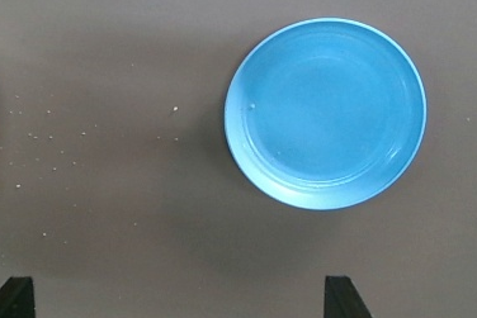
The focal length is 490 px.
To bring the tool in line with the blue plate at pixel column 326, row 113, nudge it right.
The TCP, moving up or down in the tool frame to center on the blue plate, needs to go 20 mm up.
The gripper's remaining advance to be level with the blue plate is 345 mm.
